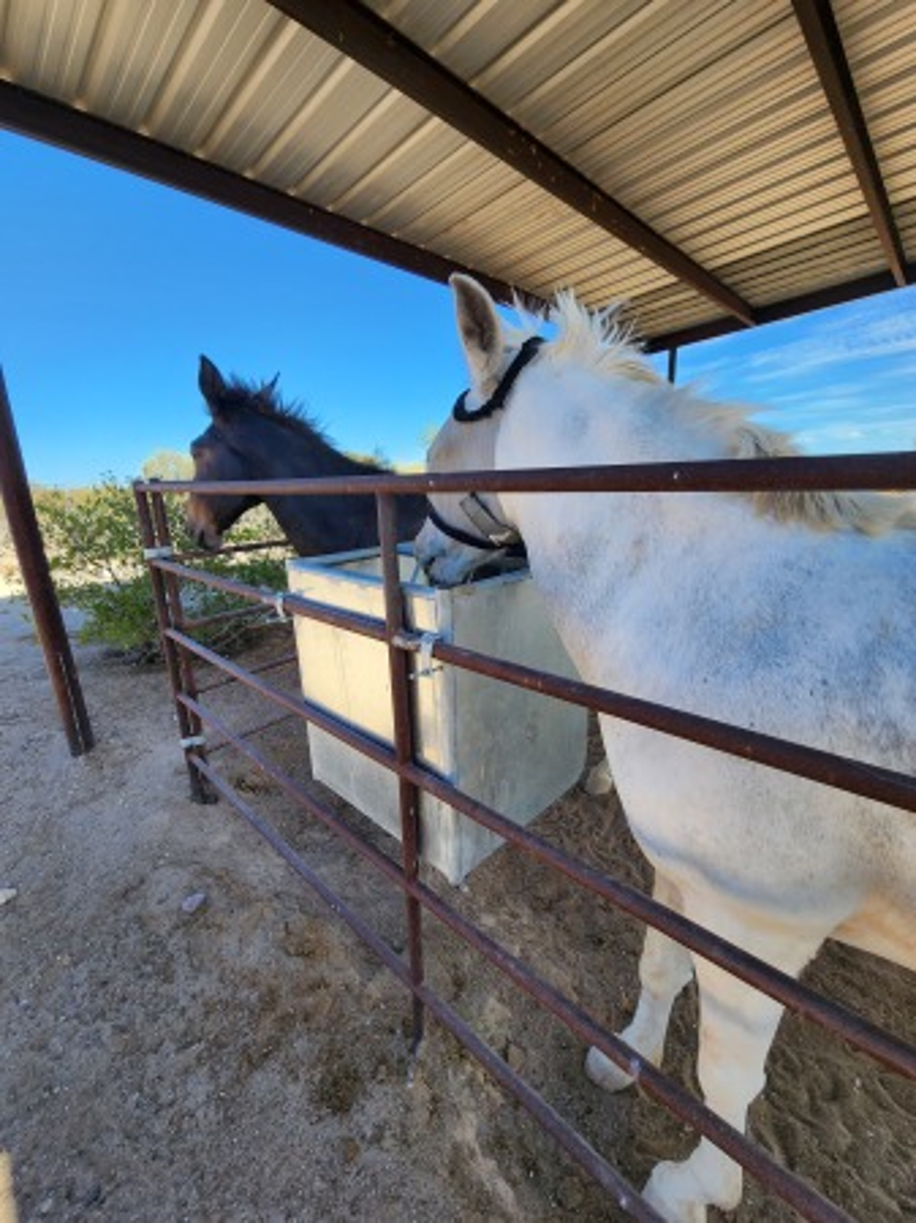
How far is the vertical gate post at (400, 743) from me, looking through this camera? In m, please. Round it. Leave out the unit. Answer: 1.5
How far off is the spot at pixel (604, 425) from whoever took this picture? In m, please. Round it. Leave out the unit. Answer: 1.4
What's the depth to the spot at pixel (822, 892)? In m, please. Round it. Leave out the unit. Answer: 1.2
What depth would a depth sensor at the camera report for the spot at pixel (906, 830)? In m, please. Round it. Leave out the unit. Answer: 1.1
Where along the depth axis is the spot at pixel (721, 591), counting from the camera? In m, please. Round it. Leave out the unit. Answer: 1.3
